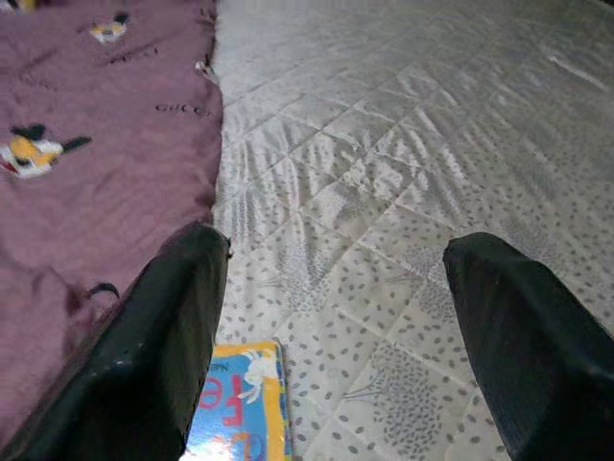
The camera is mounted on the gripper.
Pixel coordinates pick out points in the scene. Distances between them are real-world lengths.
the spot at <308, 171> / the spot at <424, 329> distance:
30 cm
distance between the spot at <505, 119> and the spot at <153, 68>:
69 cm
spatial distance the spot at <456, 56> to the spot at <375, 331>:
73 cm
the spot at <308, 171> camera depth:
61 cm
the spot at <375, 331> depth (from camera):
43 cm
